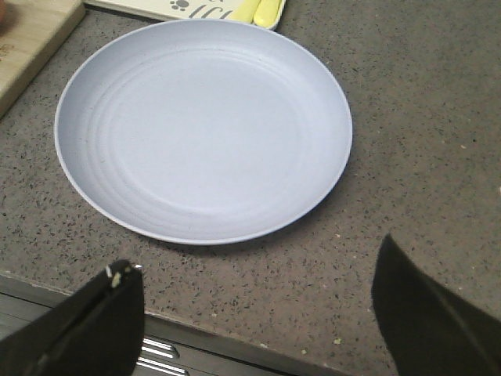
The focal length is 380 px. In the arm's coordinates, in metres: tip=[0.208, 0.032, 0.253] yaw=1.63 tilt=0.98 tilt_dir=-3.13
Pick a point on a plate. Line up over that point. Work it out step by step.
Plate: at (202, 131)
Where the gripper would land: (243, 370)
Gap right in the picture ≈ -0.035 m
Gap up in the picture ≈ 0.179 m
Picture right, in the arm's axes = (cos(yaw), sin(yaw)) = (cos(1.63), sin(1.63)) = (-0.059, 0.998)
Picture up, in the arm's axes = (-sin(yaw), cos(yaw)) = (-0.998, -0.059)
Move = gap right · picture right + gap up · picture up = -0.035 · (-0.059, 0.998) + 0.179 · (-0.998, -0.059) = (-0.177, -0.045) m
Target = tip + move = (0.208, 0.032) + (-0.177, -0.045) = (0.031, -0.013) m
Length of the move = √((-0.177)² + (-0.045)²) = 0.183 m
Lined up already (within 0.02 m)? 0.183 ≥ 0.02, so no
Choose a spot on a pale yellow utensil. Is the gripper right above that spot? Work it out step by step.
Pale yellow utensil: at (244, 13)
Where the gripper would land: (243, 370)
Gap right in the picture ≈ 0.001 m
Gap up in the picture ≈ 0.338 m
Picture right, in the arm's axes = (cos(yaw), sin(yaw)) = (cos(1.63), sin(1.63)) = (-0.059, 0.998)
Picture up, in the arm's axes = (-sin(yaw), cos(yaw)) = (-0.998, -0.059)
Move = gap right · picture right + gap up · picture up = 0.001 · (-0.059, 0.998) + 0.338 · (-0.998, -0.059) = (-0.337, -0.019) m
Target = tip + move = (0.208, 0.032) + (-0.337, -0.019) = (-0.129, 0.013) m
Length of the move = √((-0.337)² + (-0.019)²) = 0.338 m
Lined up (within 0.02 m)? 0.338 ≥ 0.02, so no
